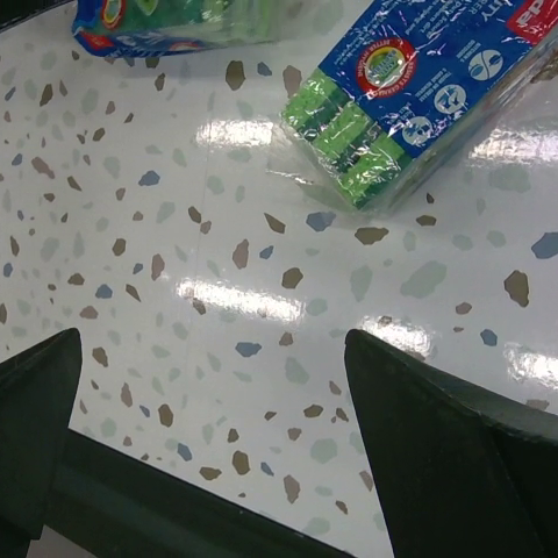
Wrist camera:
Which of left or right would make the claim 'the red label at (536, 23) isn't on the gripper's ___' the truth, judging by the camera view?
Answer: left
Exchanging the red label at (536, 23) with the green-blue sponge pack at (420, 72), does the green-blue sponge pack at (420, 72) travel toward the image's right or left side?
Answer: right
